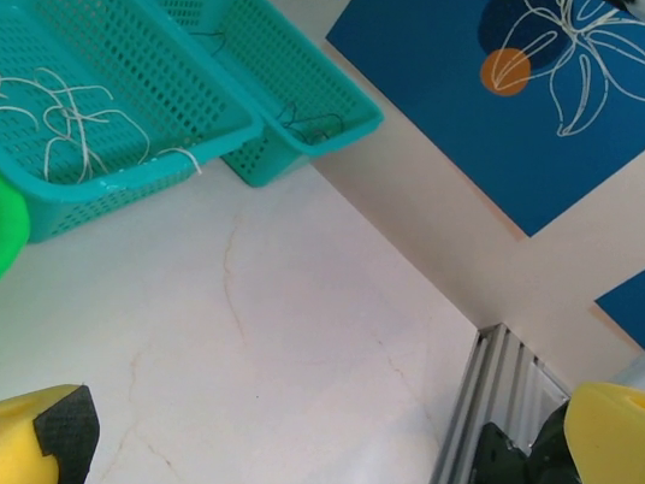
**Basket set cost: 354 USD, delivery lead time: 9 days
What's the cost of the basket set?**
The basket set costs 354 USD.

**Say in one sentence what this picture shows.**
A gripper camera view of a pale, cracked-looking surface with teal perforated baskets holding loose strands at the top left and blue pictures on the wall at the right.

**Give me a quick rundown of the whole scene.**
Two teal plastic baskets with perforated sides sit on a white surface marked with thin brownish lines, and loose white and dark strands are in them. On the wall to the right are blue panels, one with a white flower line drawing and an orange circle. Yellow and black gripper parts show at the lower corners, with a ridged metallic strip near the right one.

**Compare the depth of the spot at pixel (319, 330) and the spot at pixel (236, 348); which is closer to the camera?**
The spot at pixel (236, 348)

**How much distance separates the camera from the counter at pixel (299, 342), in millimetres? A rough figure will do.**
464 mm

